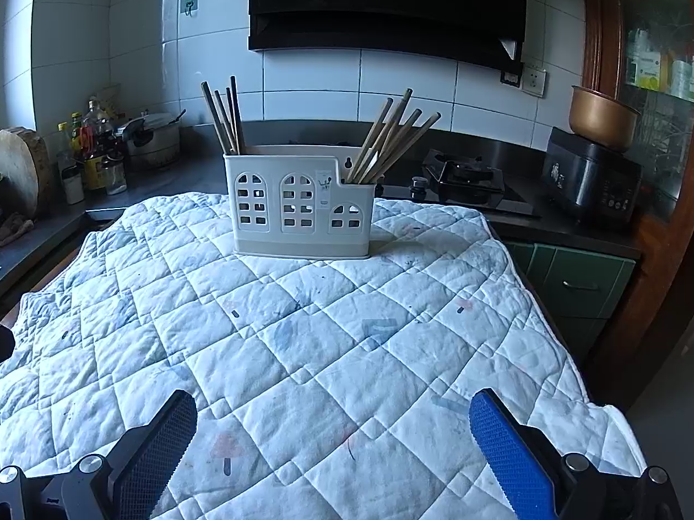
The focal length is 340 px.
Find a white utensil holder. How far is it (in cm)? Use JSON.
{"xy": [293, 207], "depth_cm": 42.6}
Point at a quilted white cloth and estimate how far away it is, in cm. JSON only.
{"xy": [330, 498], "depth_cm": 20.2}
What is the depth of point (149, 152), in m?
0.92
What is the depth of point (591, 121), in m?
0.61
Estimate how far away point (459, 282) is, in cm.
42.0
